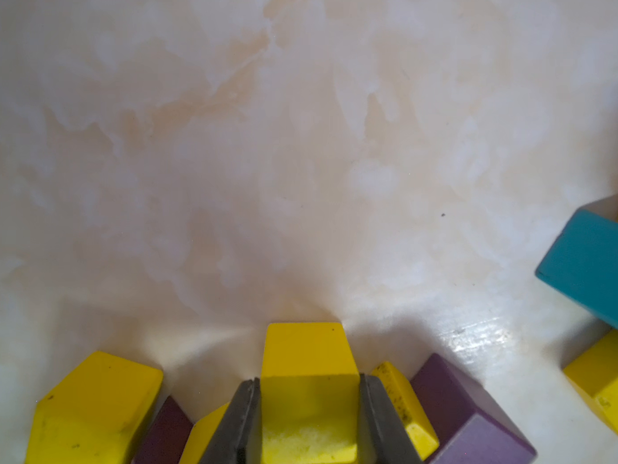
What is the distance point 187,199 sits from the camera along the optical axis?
4.16 inches

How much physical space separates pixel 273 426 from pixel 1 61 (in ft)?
0.45

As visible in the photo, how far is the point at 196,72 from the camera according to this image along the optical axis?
98 mm

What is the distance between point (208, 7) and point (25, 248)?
102 mm

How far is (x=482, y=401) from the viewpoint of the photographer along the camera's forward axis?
10.7 centimetres

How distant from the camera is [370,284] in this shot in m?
0.12

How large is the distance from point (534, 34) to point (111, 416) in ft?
0.60

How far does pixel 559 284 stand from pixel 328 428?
0.10 metres

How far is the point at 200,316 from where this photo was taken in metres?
0.11

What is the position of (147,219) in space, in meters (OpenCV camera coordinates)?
(-0.058, -0.004, 0.106)

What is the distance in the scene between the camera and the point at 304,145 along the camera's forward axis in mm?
104

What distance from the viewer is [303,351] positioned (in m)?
0.10

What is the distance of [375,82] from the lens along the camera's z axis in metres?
0.10

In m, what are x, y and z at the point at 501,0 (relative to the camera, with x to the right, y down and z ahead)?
(0.063, -0.071, 0.099)

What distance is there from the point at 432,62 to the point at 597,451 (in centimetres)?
17.2

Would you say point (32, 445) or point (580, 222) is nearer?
point (32, 445)

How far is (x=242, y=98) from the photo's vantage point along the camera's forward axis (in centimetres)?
10.0

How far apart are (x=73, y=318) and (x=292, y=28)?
0.13 meters

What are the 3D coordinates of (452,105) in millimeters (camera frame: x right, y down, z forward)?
(50, -41, 104)
